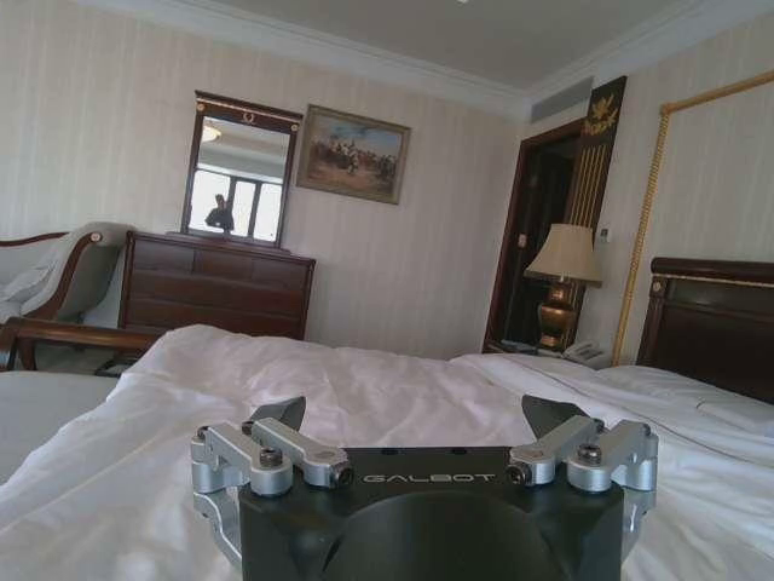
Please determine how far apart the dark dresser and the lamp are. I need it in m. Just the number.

2.12

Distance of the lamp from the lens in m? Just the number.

2.73

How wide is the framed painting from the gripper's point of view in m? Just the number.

0.79

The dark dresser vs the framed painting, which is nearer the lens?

dark dresser

